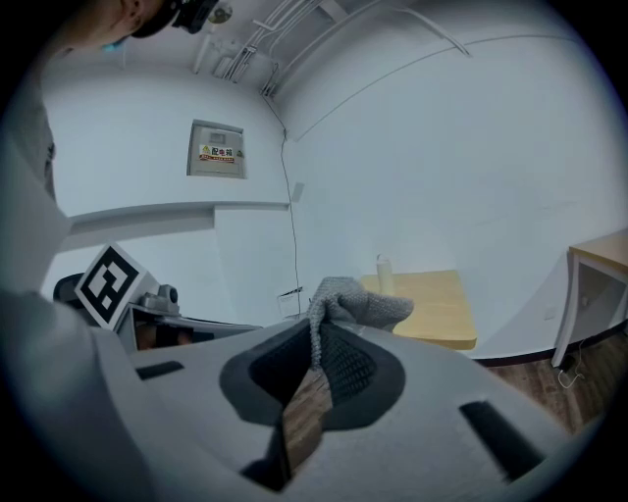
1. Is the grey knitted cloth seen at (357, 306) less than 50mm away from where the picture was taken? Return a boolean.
False
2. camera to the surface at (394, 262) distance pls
Close to 886mm.
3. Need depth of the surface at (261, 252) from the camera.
It's roughly 1138mm from the lens.
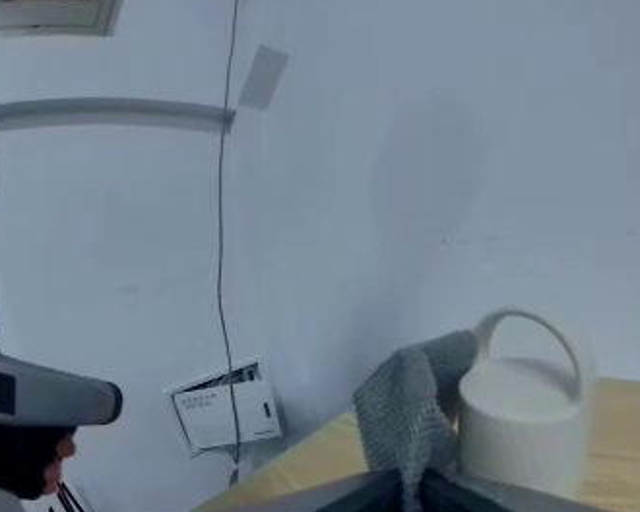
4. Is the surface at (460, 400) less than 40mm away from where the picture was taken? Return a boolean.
False
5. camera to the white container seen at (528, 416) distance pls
Close to 69mm.
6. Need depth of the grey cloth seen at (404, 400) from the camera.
It's roughly 96mm from the lens.
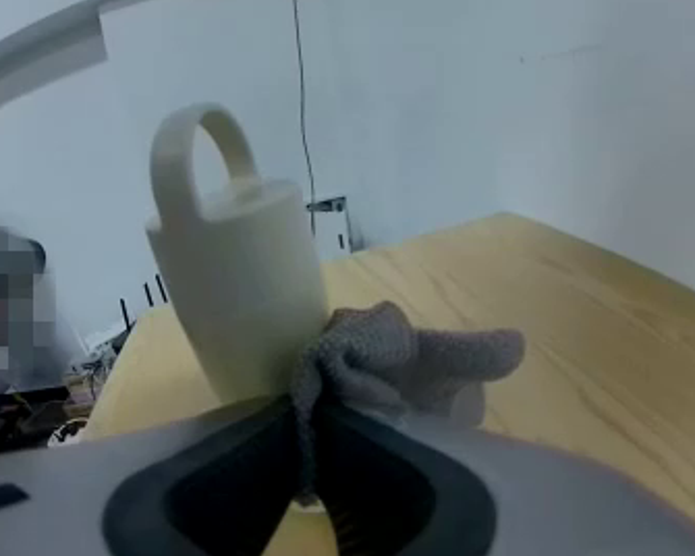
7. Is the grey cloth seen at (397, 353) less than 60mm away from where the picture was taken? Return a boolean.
False
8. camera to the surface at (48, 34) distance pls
Close to 535mm.
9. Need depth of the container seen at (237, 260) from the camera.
It's roughly 89mm from the lens.
